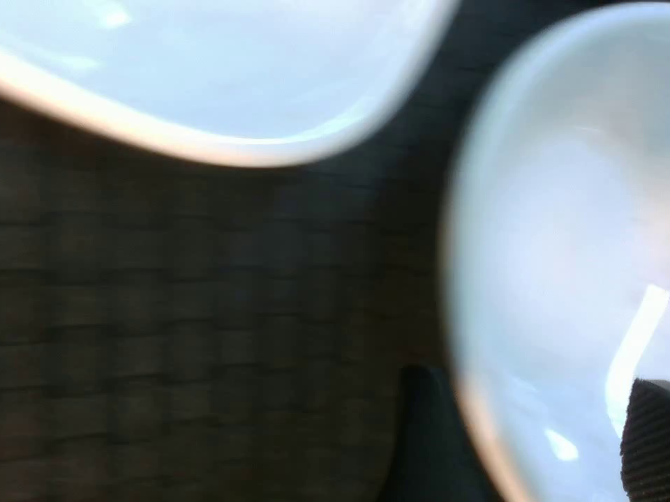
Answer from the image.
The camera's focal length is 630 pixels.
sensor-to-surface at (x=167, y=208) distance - 4.5 inches
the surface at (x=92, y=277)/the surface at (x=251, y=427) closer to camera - the surface at (x=92, y=277)
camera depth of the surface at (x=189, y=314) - 4.7 inches
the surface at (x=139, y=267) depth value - 4.4 inches
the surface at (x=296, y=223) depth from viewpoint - 5.1 inches
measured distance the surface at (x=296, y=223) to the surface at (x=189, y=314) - 1.1 inches
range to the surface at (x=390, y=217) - 5.7 inches
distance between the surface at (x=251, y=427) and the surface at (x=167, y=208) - 1.9 inches
